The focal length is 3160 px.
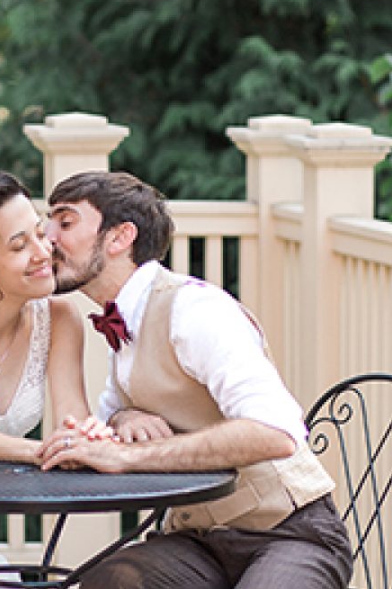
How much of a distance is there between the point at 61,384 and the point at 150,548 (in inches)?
22.4

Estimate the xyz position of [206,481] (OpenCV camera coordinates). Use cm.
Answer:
(2, 33, 562)

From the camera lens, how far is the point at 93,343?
923cm

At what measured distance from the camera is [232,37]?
13.9 m

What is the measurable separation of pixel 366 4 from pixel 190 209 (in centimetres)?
436

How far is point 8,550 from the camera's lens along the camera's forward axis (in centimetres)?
964

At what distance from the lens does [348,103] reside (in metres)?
13.3

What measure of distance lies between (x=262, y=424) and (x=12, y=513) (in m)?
0.59

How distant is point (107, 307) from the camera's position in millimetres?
6079

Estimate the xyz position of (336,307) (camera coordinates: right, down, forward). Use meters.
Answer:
(0.39, 0.04, 8.86)

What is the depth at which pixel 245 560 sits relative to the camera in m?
6.04

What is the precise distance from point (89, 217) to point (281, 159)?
3.56m

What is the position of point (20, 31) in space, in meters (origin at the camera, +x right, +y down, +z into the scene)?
(-0.80, -1.19, 14.33)

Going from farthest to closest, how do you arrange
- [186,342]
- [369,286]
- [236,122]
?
[236,122]
[369,286]
[186,342]

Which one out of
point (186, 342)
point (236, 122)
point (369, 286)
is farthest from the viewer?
point (236, 122)

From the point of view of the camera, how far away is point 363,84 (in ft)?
43.9

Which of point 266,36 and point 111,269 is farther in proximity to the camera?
point 266,36

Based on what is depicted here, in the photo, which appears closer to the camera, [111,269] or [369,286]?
[111,269]

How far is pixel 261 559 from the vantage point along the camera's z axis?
5.91m

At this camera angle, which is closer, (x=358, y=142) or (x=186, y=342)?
(x=186, y=342)

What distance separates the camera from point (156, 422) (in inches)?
235

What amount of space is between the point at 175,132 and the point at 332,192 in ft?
17.0

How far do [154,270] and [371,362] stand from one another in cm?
246
